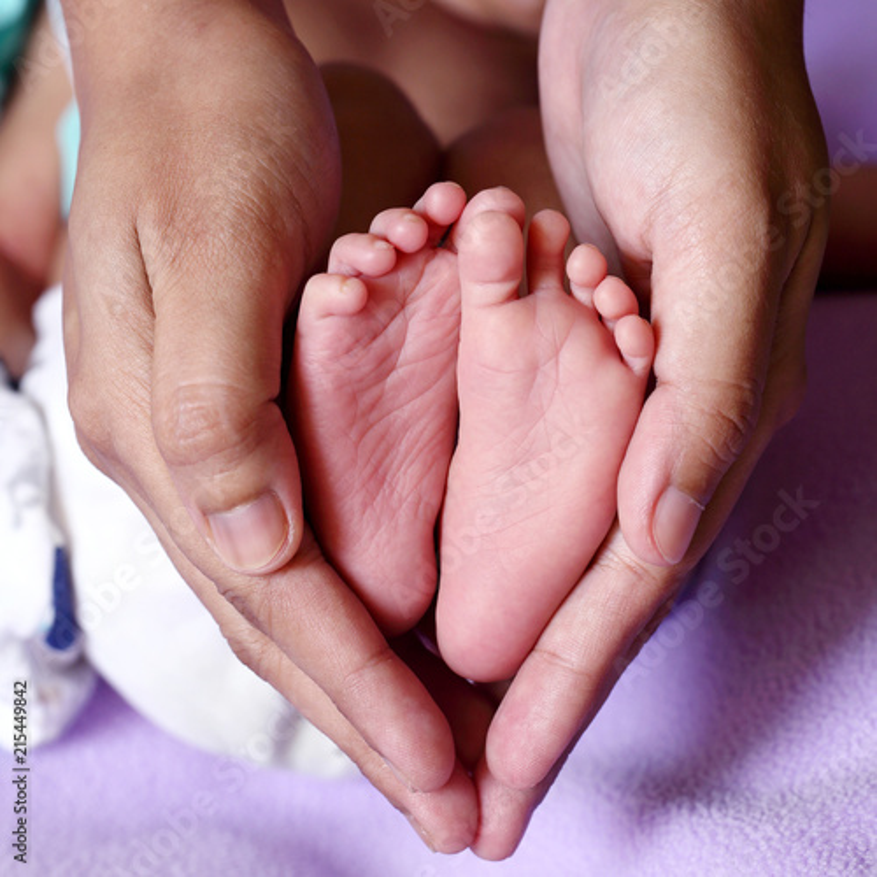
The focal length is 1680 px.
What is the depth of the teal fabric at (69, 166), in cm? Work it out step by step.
Edge pixels: (68, 104), (68, 217)
Real size: about 2.4 cm
Size in the image = 217 - 104 = 113 px
Depth = focal length * real size / size in the image = 1680 * 2.4 / 113 = 35.7 cm
